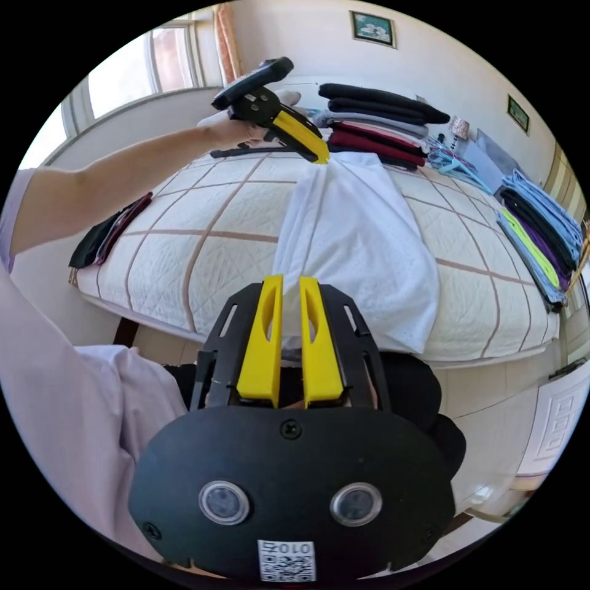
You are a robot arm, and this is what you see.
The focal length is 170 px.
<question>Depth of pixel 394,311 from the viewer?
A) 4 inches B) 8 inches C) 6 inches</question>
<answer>B</answer>
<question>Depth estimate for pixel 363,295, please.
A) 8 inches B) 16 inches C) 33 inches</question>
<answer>A</answer>
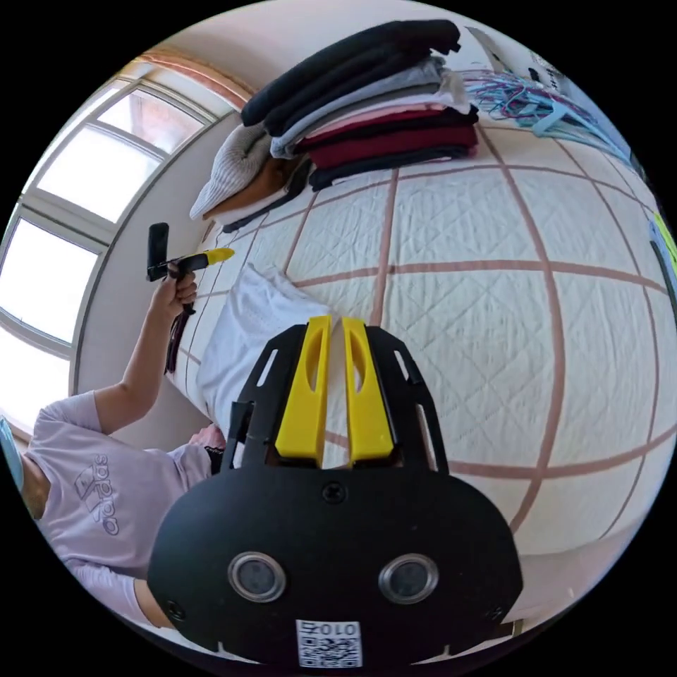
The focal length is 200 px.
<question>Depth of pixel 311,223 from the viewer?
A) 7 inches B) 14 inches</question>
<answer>B</answer>
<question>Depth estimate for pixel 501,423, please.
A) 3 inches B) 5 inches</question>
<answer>B</answer>
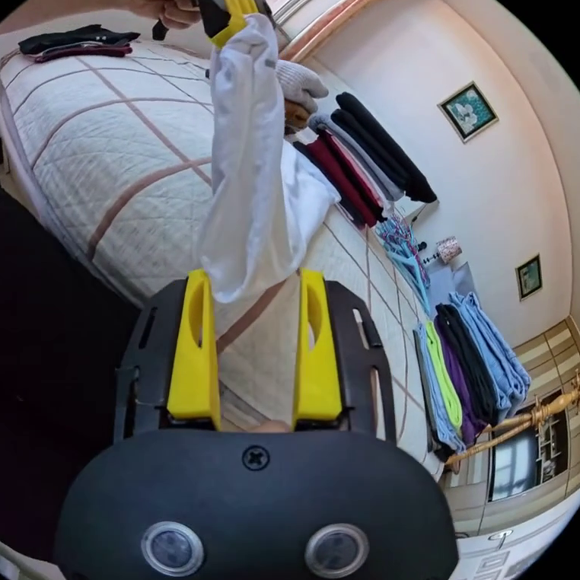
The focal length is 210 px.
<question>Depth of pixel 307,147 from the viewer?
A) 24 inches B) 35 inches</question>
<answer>A</answer>
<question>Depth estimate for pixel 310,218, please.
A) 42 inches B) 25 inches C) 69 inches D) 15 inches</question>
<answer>D</answer>
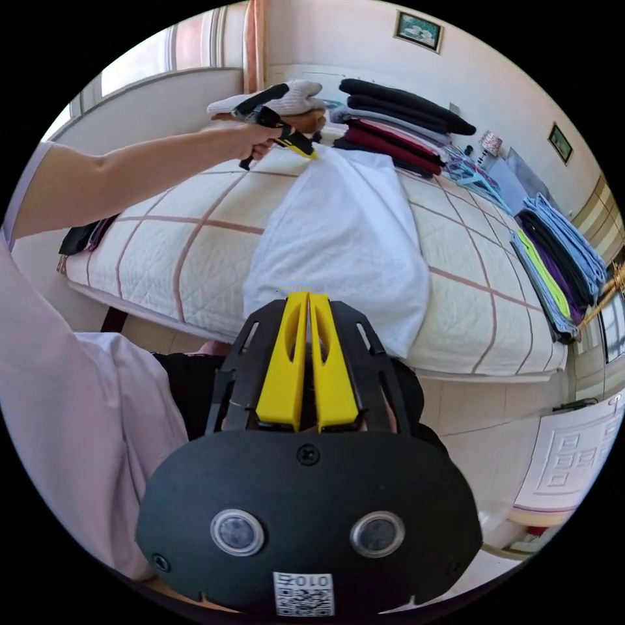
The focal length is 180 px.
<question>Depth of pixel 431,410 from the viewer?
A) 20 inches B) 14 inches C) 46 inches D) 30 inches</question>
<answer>D</answer>
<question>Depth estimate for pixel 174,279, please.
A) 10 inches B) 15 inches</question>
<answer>A</answer>
